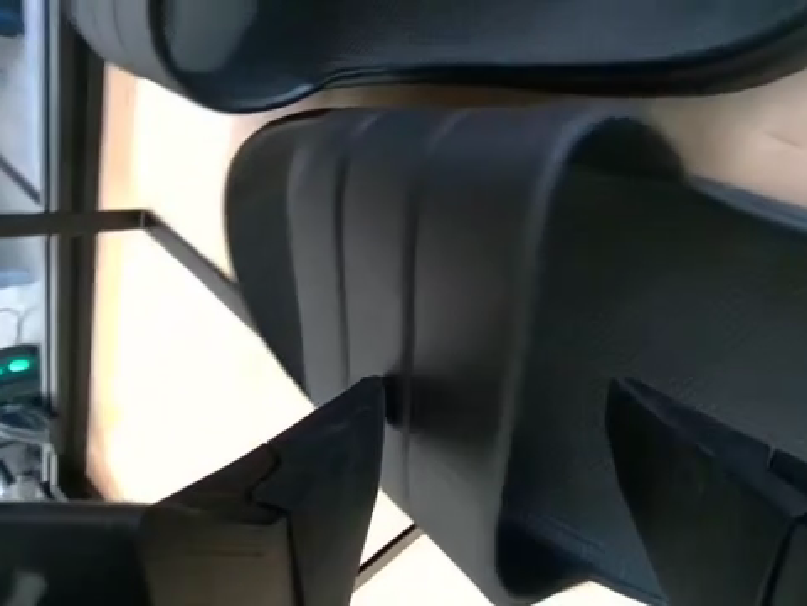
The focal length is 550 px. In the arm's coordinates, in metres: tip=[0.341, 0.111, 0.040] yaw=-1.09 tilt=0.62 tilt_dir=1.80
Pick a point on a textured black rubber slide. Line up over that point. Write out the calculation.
Textured black rubber slide: pixel (242, 53)
Where the gripper would land: (482, 402)
Gap right in the picture ~ -0.086 m
Gap up in the picture ~ 0.081 m
Picture right, in the arm's axes = (cos(yaw), sin(yaw)) = (cos(-1.09), sin(-1.09)) = (0.462, -0.887)
Picture up, in the arm's axes = (-sin(yaw), cos(yaw)) = (0.887, 0.462)
Move = gap right * picture right + gap up * picture up = -0.086 * (0.462, -0.887) + 0.081 * (0.887, 0.462) = (0.032, 0.114) m
Goal = tip + move = (0.341, 0.111) + (0.032, 0.114) = (0.373, 0.225) m
Length of the move = sqrt(0.032**2 + 0.114**2) = 0.118 m
Already lined up (within 0.02 m)? 0.118 >= 0.02, so no
